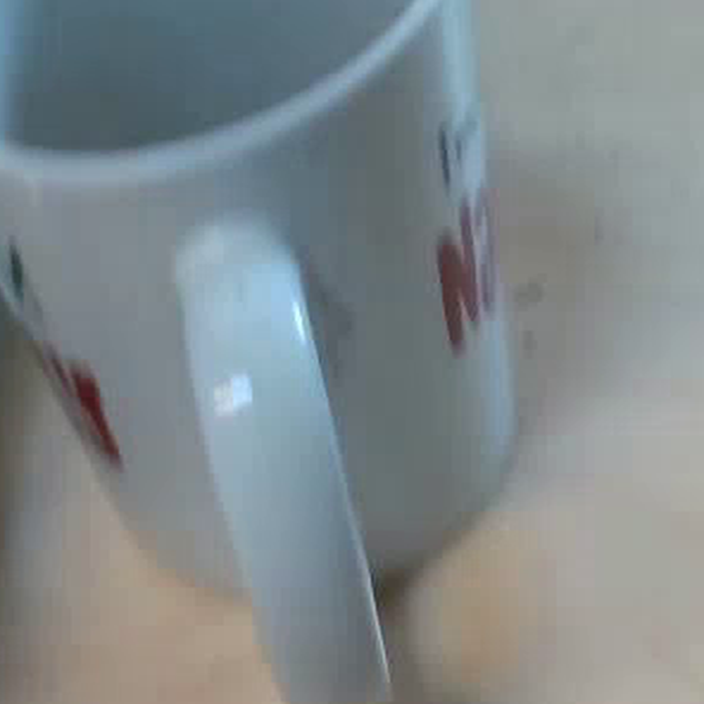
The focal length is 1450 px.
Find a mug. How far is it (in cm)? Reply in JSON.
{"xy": [239, 227], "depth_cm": 19.5}
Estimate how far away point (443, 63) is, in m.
0.202
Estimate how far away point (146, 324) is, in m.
0.210
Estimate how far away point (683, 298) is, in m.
0.284
